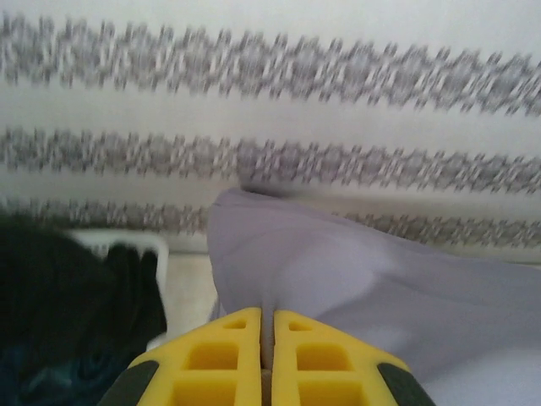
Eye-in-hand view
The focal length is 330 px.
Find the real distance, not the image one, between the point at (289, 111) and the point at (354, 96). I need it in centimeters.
I get 8.0 cm.
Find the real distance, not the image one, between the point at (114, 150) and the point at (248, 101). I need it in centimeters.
I get 19.6 cm.
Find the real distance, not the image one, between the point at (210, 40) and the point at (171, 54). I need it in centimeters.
I get 4.7 cm.
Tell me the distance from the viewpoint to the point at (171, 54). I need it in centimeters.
That's 35.8 cm.
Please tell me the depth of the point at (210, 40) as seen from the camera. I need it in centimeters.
34.8 cm or so.
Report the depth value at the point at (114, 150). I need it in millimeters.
Around 446 mm.
